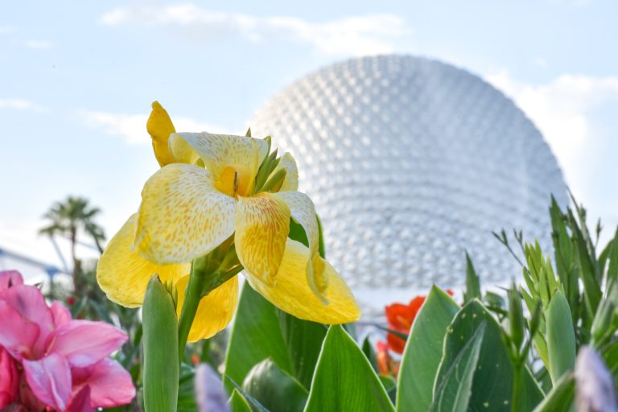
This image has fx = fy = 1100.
* **the yellow canna flower seen at (217,216) width across (centimetres):** 11.1
* **the green stem seen at (203,286) span across (centimetres):** 1.1
* **the yellow petal seen at (302,294) breadth (centimetres):** 2.9
